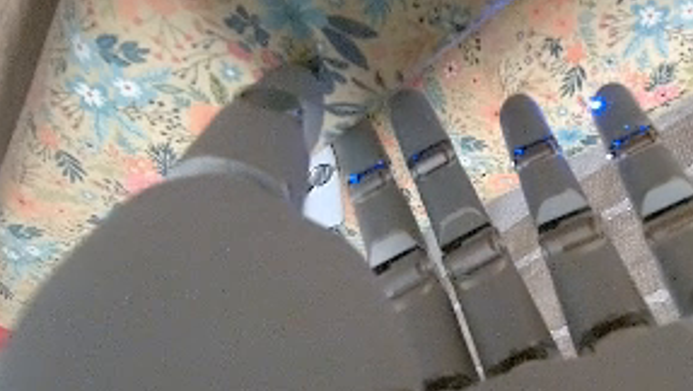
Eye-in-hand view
the spot at pixel column 204, row 348 depth (from camera): 2 inches
camera depth of the spot at pixel column 100, row 389: 2 inches
farther one between the spot at pixel column 97, row 356 and the spot at pixel column 6, row 131: The spot at pixel column 6, row 131
the spot at pixel column 167, row 341 z distance from camera: 2 inches
the spot at pixel column 208, row 372 range from camera: 2 inches
